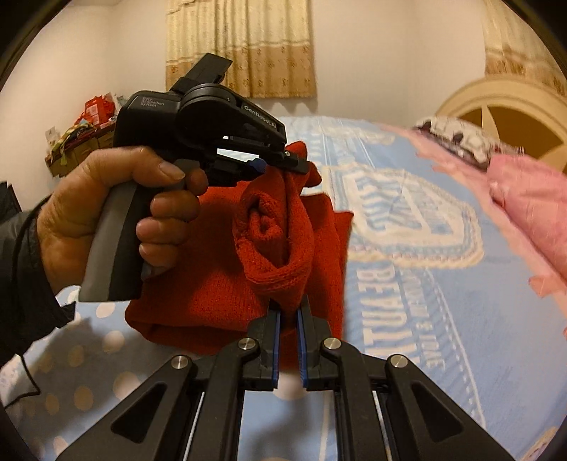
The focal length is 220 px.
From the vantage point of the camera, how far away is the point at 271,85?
5.233ft

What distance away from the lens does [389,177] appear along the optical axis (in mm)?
423

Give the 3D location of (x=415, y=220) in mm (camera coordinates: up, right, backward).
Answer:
(39, 208, -303)

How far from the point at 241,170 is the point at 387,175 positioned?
14.81 inches

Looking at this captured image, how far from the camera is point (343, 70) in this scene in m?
1.46

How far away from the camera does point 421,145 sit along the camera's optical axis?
0.69 metres

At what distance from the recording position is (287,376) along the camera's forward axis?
0.440 feet

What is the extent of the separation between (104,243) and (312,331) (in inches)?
4.58

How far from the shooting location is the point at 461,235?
272 millimetres

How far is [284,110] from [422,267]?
6.738 feet

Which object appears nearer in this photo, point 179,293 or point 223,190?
point 179,293

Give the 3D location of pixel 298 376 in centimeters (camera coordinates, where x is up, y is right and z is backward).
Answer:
(-9.2, 0.9, -13.3)

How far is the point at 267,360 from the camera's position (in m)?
0.07

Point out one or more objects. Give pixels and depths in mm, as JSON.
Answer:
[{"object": "printed emblem", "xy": [407, 213], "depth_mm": 320}]

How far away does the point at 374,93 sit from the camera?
1568 millimetres

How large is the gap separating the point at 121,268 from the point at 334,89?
217.1 centimetres

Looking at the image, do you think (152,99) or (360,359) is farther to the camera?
(152,99)

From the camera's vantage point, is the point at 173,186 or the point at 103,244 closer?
the point at 103,244
